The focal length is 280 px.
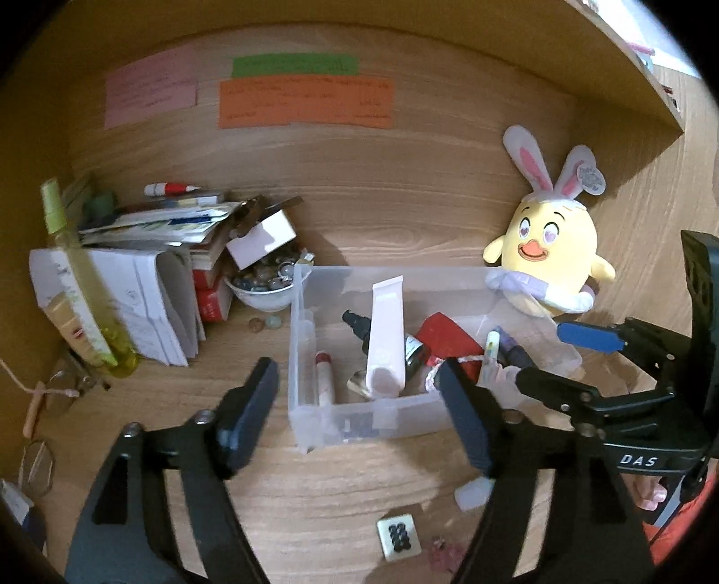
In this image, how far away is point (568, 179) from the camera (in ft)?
0.977

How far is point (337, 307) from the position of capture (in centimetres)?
30.9

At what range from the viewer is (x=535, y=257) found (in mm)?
307

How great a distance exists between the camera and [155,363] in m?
0.239

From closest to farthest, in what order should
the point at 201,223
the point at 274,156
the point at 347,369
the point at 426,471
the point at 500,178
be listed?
the point at 426,471 < the point at 201,223 < the point at 347,369 < the point at 274,156 < the point at 500,178

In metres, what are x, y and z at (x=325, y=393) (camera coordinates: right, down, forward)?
(-0.029, 0.089, 0.225)

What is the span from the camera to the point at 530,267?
311 millimetres

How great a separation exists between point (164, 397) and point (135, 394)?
40 mm

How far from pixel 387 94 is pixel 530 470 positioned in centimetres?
35.7

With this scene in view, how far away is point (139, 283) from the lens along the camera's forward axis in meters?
0.181

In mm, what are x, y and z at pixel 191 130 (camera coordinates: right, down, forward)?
(-202, -193, 248)

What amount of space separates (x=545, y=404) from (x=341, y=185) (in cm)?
31.6

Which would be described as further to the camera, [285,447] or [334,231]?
[334,231]

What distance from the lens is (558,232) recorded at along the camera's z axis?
0.919ft

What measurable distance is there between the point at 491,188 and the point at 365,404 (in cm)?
36.2

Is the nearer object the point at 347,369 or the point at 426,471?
the point at 426,471

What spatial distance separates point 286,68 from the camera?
23.1 cm

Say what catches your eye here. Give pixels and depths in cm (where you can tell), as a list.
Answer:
- lip balm [325, 378]: 23.9 cm
- clear plastic bin [299, 324]
- yellow spray bottle [77, 279]
- mahjong tile [398, 535]
- yellow chick plush [551, 256]: 29.0 cm
- pink tube [384, 333]: 24.6 cm
